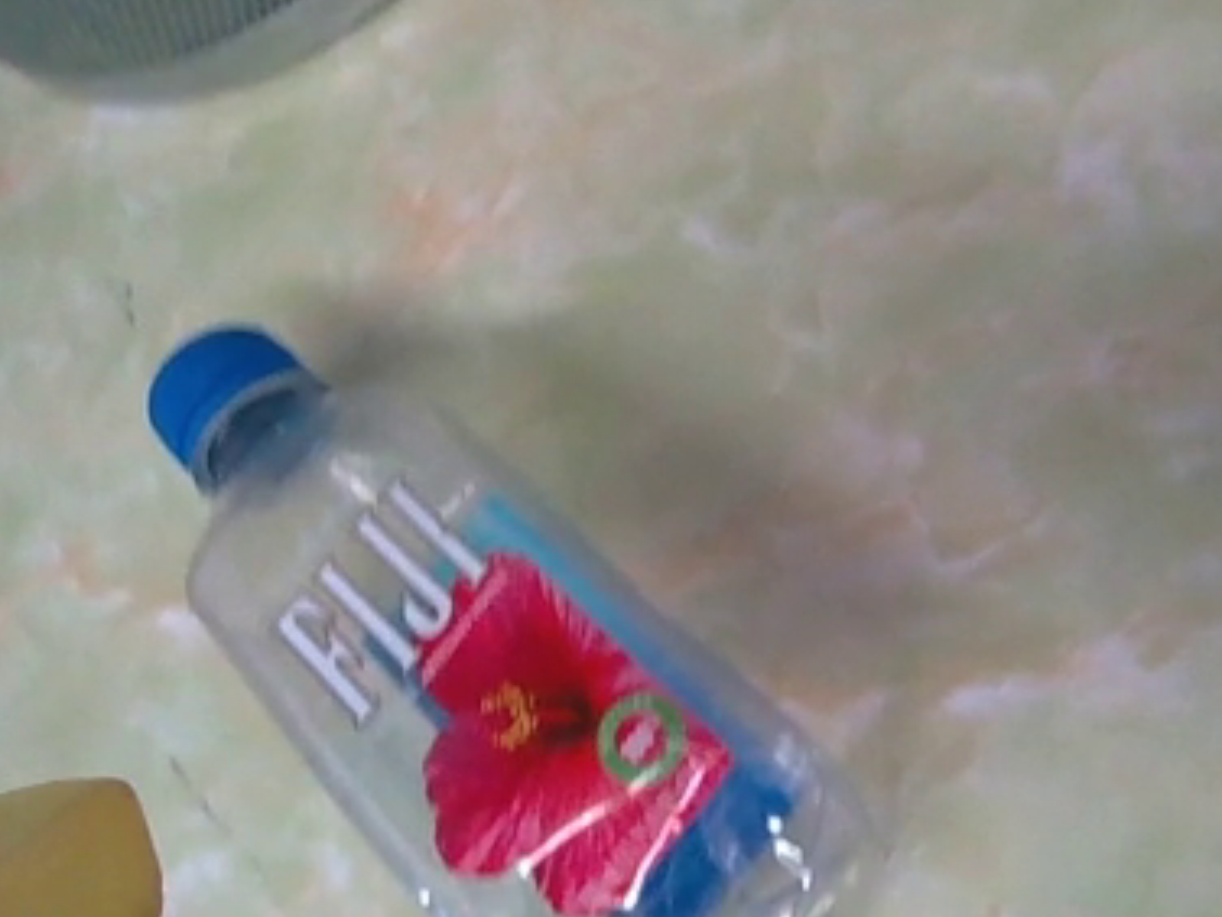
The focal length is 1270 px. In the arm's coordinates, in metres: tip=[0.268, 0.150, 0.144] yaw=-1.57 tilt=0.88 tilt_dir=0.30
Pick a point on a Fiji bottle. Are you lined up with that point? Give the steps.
Fiji bottle: pixel (521, 723)
Where the gripper would land, going straight down: (1050, 838)
Offset right in the image ≈ -0.067 m
Offset up in the image ≈ 0.018 m
Image right, in the arm's axes = (cos(yaw), sin(yaw)) = (cos(-1.57), sin(-1.57)) = (0.001, -1.000)
Image up, in the arm's axes = (-sin(yaw), cos(yaw)) = (1.000, 0.001)
Move = offset right × image right + offset up × image up = -0.067 × (0.001, -1.000) + 0.018 × (1.000, 0.001) = (0.018, 0.067) m
New position = tip + move = (0.268, 0.150) + (0.018, 0.067) = (0.286, 0.217) m
Distance to move = √(0.018² + 0.067²) = 0.069 m
Lined up (within 0.02 m)? 0.069 ≥ 0.02, so no
